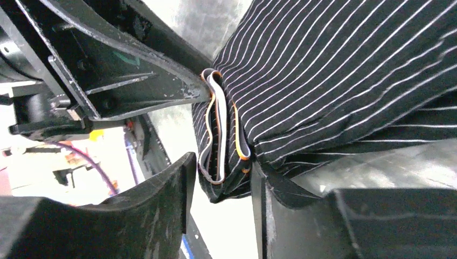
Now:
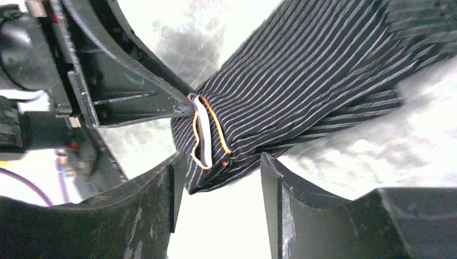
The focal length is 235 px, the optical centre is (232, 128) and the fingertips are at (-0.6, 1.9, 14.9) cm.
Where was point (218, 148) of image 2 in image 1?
[231, 151]
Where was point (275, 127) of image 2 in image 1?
[316, 122]
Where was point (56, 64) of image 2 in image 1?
[33, 49]
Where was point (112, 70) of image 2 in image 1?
[99, 49]
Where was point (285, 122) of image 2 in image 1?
[336, 114]
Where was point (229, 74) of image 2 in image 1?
[249, 33]
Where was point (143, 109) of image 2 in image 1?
[148, 95]
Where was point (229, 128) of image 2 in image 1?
[248, 122]
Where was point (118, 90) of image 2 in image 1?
[114, 74]
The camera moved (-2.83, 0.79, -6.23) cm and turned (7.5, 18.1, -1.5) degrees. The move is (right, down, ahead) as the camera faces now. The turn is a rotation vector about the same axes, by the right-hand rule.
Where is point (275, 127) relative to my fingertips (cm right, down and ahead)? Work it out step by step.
Match in image 1: (316, 122)
Lens distortion: small
Corrected for the turn = (316, 122) rotated by (-7.5, -18.1, 1.5) degrees = (238, 154)
Parallax in x = 238 - 275 = -37 px
Pixels from centre = 238 - 232 = 6 px
Depth = (focal length * move right - pixels from centre * move ahead) / parallax = (235 * (-2.83) - 6 * (-6.23)) / (-37) = (-665.05 - (-37.38)) / (-37) = -627.67 / (-37) = 17.0 cm
Right of the camera = (x - centre x) * depth / focal length = (275 - 232) * 17.0 / 235 = 3.1 cm
Down from the camera = (y - centre y) * depth / focal length = (127 - 128) * 17.0 / 235 = -0.1 cm
Offset = (right, down, depth) - fingertips = (3.1, -0.1, 17.0) - (-0.6, 1.9, 14.9) = (3.7, -2.0, 2.1) cm
Between the fingers? no
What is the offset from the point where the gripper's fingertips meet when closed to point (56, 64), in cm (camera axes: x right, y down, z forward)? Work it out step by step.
Match in image 1: (33, 49)
Lens distortion: small
Corrected for the turn = (33, 49) rotated by (-7.5, -18.1, 1.5) degrees = (-129, 48)
Parallax in x = -129 - 56 = -185 px
Pixels from centre = -129 - 232 = -361 px
Depth = (focal length * move right - pixels from centre * move ahead) / parallax = (235 * (-2.83) - (-361) * (-6.23)) / (-185) = (-665.05 - 2249.03) / (-185) = -2914.08 / (-185) = 15.8 cm
Right of the camera: about -12.1 cm
Down from the camera: about -4.4 cm
Offset = (right, down, depth) - fingertips = (-12.1, -4.4, 15.8) - (-0.6, 1.9, 14.9) = (-11.5, -6.3, 0.9) cm
Between the fingers? no
